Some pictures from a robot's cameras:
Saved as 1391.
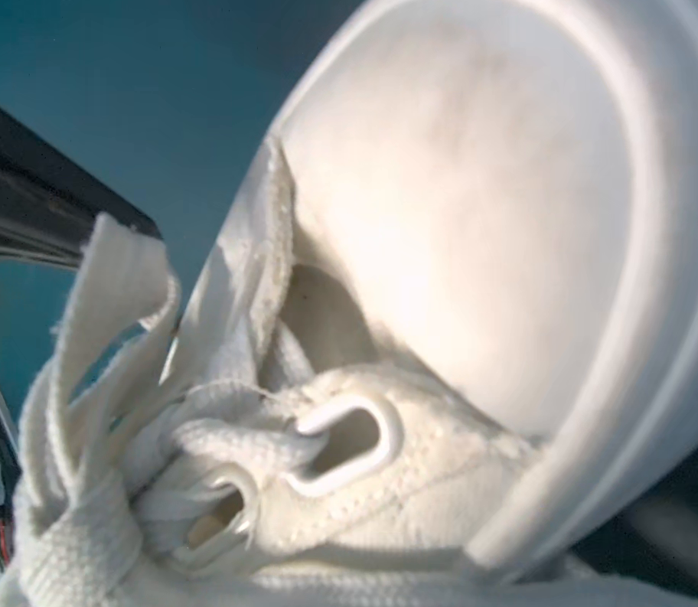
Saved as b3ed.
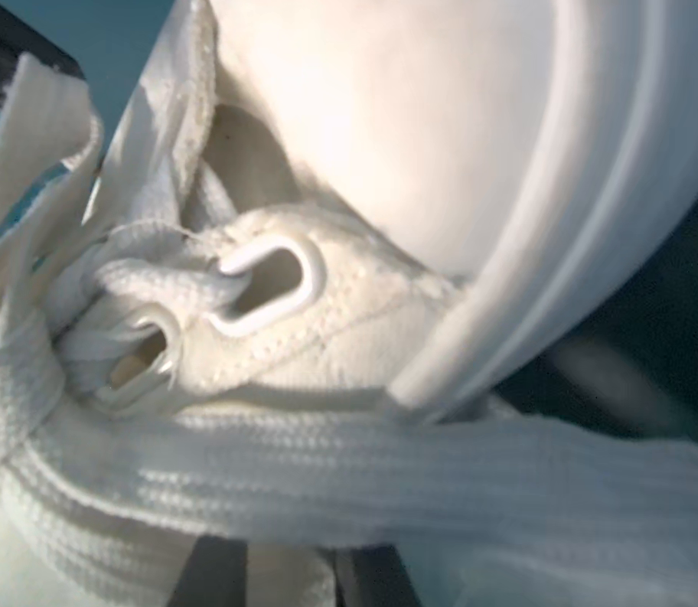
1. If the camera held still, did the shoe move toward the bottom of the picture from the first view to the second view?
no
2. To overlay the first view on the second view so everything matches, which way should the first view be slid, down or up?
up
